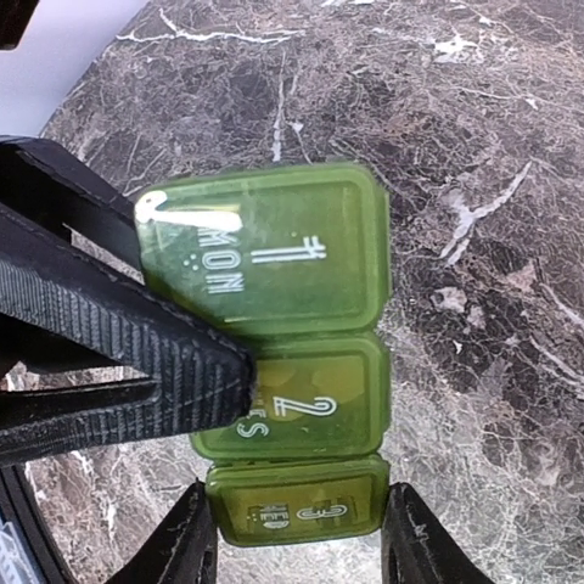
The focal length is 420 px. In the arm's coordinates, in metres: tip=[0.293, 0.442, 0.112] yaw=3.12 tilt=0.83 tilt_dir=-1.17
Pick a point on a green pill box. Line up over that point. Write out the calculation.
Green pill box: at (269, 504)
Spot straight below the gripper: (301, 504)
Gap right in the image ≈ -0.002 m
Gap up in the image ≈ 0.003 m
Image right, in the arm's axes = (cos(yaw), sin(yaw)) = (cos(3.12), sin(3.12)) = (-1.000, 0.022)
Image up, in the arm's axes = (-sin(yaw), cos(yaw)) = (-0.022, -1.000)
Move = gap right × image right + gap up × image up = -0.002 × (-1.000, 0.022) + 0.003 × (-0.022, -1.000) = (0.002, -0.003) m
New position = tip + move = (0.293, 0.442) + (0.002, -0.003) = (0.295, 0.439) m
Length of the move = √(0.002² + (-0.003)²) = 0.004 m
Lined up before the move (within 0.02 m)? 0.004 < 0.02, so yes
